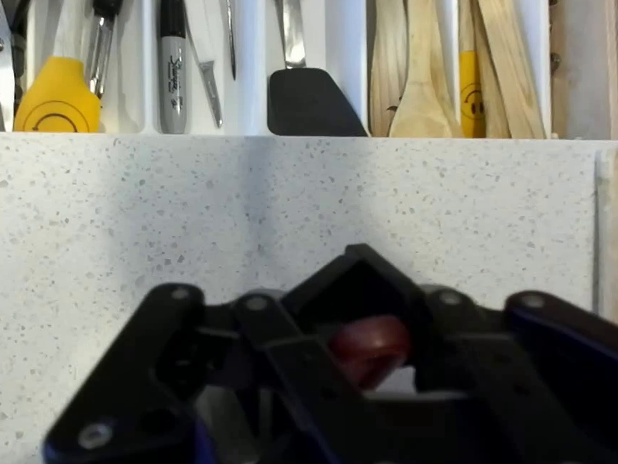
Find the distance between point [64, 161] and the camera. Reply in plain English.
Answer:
294mm.
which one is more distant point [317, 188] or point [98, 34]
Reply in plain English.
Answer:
Looks like point [98, 34].
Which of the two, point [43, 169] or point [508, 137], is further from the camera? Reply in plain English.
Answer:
I think point [508, 137].
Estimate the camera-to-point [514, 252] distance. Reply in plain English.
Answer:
It's 381mm away.
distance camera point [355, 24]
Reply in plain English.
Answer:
Somewhere near 482mm.
